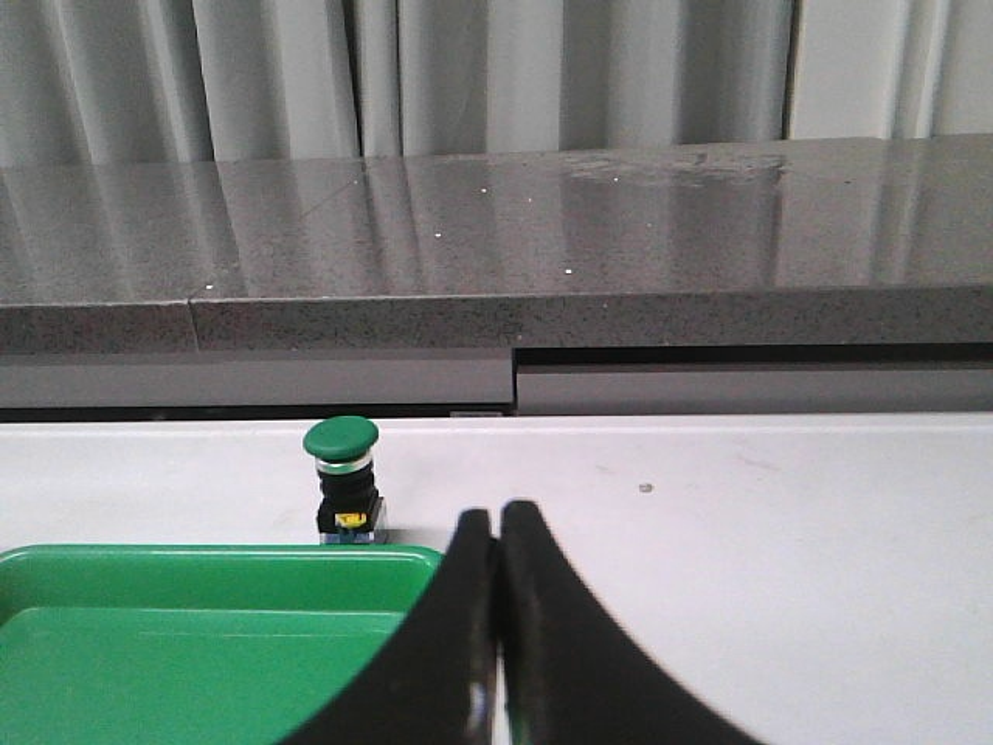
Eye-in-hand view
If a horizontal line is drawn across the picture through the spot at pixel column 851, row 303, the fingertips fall below it.
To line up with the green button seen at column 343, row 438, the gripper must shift left.
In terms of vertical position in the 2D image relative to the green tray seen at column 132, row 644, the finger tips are further up.
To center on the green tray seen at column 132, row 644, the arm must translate left.
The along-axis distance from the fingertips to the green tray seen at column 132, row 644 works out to 19.9 cm.
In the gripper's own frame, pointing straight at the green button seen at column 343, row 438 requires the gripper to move down.
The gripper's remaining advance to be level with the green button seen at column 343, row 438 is 25.5 cm.
